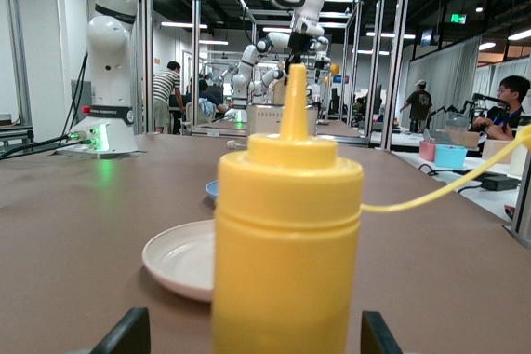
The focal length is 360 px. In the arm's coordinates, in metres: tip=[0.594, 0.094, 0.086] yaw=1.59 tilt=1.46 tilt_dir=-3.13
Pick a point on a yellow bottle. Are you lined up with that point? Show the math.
Yellow bottle: pixel (289, 203)
Where the gripper would land if lowered vertically: (258, 318)
Error right in the image ~ 0.009 m
Error up in the image ~ -0.026 m, after correcting for the viewing angle (in raw pixels, the point is above the landing spot)
Image right, in the arm's axes = (cos(yaw), sin(yaw)) = (cos(1.59), sin(1.59)) = (-0.019, 1.000)
Image up, in the arm's axes = (-sin(yaw), cos(yaw)) = (-1.000, -0.019)
Move = error right * image right + error up * image up = 0.009 * (-0.019, 1.000) + (-0.026) * (-1.000, -0.019) = (0.026, 0.009) m
Target = tip + move = (0.594, 0.094) + (0.026, 0.009) = (0.620, 0.103) m
Distance to move = sqrt(0.026**2 + 0.009**2) = 0.028 m
Lined up (within 0.02 m)? 0.028 >= 0.02, so no
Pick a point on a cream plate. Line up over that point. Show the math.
Cream plate: pixel (178, 255)
Where the gripper would land if lowered vertically: (258, 318)
Error right in the image ~ -0.102 m
Error up in the image ~ 0.243 m
Image right, in the arm's axes = (cos(yaw), sin(yaw)) = (cos(1.59), sin(1.59)) = (-0.019, 1.000)
Image up, in the arm's axes = (-sin(yaw), cos(yaw)) = (-1.000, -0.019)
Move = error right * image right + error up * image up = -0.102 * (-0.019, 1.000) + 0.243 * (-1.000, -0.019) = (-0.241, -0.107) m
Target = tip + move = (0.594, 0.094) + (-0.241, -0.107) = (0.353, -0.013) m
Distance to move = sqrt((-0.241)**2 + (-0.107)**2) = 0.264 m
Lined up to begin with (within 0.02 m)? 0.264 >= 0.02, so no
